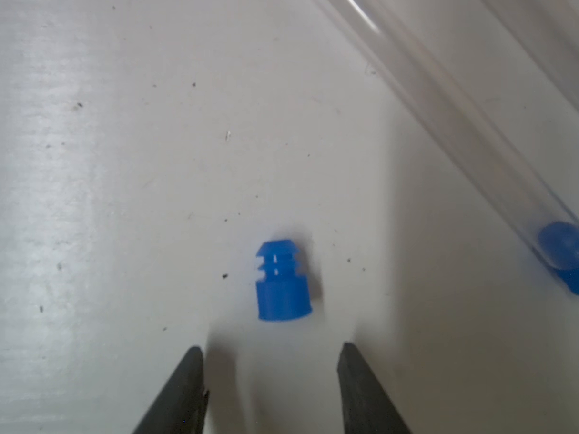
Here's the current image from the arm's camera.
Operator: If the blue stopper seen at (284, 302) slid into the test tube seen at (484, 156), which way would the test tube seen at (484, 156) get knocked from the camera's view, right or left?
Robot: right
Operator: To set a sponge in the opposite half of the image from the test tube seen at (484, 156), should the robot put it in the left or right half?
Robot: left
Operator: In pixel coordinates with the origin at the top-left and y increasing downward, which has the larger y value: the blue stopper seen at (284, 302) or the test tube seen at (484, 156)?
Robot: the blue stopper
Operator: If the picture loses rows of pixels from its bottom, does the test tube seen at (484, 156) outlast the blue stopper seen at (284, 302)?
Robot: yes
